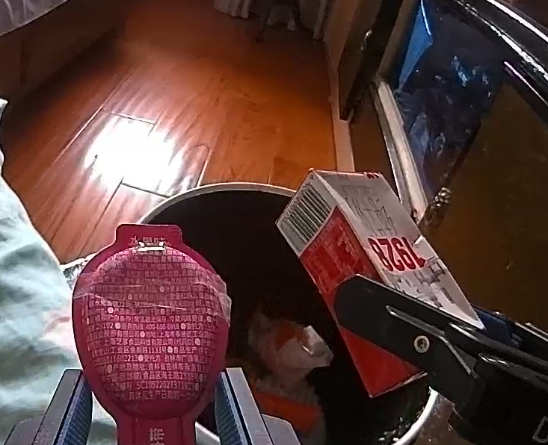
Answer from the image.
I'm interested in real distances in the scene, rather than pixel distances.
| distance between point x=3, y=124 and point x=167, y=331 | 116 cm. |
| point x=3, y=124 depth value | 103 cm. |
| 3D distance between point x=58, y=189 and point x=480, y=145 | 83 cm. |
| sensor-to-point x=75, y=178 distance | 97 cm. |
| range point x=75, y=178 to point x=125, y=296 | 95 cm. |
